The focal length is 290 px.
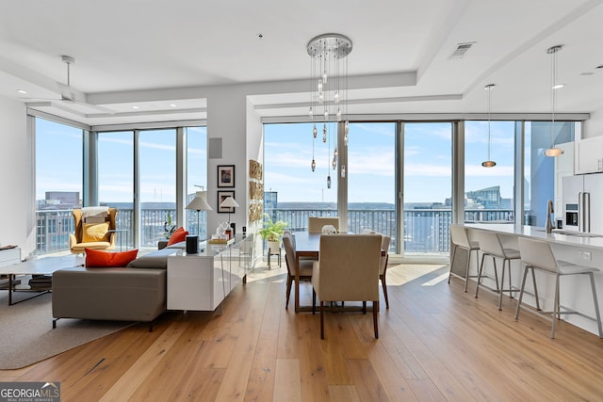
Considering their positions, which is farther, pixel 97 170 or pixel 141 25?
pixel 97 170

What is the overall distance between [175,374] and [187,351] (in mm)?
308

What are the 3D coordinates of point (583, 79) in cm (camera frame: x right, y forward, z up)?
(379, 390, 163)

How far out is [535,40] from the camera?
3.00 m

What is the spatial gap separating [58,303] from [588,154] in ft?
24.7

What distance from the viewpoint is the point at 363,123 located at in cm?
580

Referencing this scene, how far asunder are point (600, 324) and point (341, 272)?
233 centimetres

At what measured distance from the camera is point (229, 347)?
2.42 metres

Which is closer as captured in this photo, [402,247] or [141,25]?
[141,25]

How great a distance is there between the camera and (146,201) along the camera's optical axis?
646cm

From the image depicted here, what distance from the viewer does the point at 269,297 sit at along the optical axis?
369 centimetres

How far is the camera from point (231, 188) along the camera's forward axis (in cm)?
478

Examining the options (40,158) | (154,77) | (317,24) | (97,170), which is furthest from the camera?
(97,170)

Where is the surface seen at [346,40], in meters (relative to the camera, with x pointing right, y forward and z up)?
(0.52, 3.39, 1.88)

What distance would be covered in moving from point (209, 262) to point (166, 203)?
4155 mm

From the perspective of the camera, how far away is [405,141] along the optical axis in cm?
574

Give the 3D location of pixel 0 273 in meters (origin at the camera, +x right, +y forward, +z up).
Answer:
(-3.44, 3.32, -0.83)

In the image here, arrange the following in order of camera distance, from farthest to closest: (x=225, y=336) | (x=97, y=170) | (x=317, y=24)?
(x=97, y=170) > (x=317, y=24) > (x=225, y=336)

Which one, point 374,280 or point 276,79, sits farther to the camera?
point 276,79

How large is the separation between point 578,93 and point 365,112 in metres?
3.21

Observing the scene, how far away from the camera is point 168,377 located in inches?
78.7

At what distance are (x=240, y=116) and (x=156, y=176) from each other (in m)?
2.86

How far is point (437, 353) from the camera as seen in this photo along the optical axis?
2.34 m
